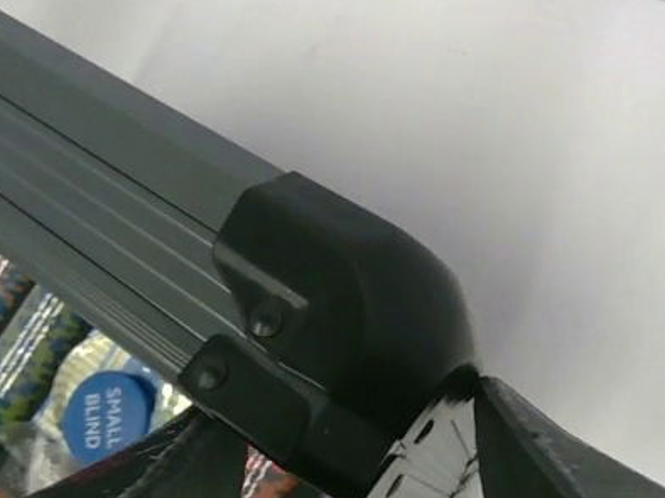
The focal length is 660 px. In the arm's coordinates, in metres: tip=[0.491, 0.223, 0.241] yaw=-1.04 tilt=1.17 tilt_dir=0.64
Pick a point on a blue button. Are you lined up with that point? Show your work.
Blue button: at (107, 412)
Going straight down, the gripper lands at: (363, 394)
Gap right in the picture ≈ -0.169 m
Gap up in the picture ≈ 0.017 m (measured in the arm's xy plane; from this camera angle, the point appears below the landing spot)
Picture right, in the arm's axes = (cos(yaw), sin(yaw)) = (cos(-1.04), sin(-1.04)) = (0.506, -0.862)
Picture up, in the arm's axes = (-sin(yaw), cos(yaw)) = (0.862, 0.506)
Move = gap right · picture right + gap up · picture up = -0.169 · (0.506, -0.862) + 0.017 · (0.862, 0.506) = (-0.071, 0.154) m
Target = tip + move = (0.491, 0.223) + (-0.071, 0.154) = (0.420, 0.377) m
Distance to move = √((-0.071)² + 0.154²) = 0.170 m
Lined up (within 0.02 m)? 0.170 ≥ 0.02, so no
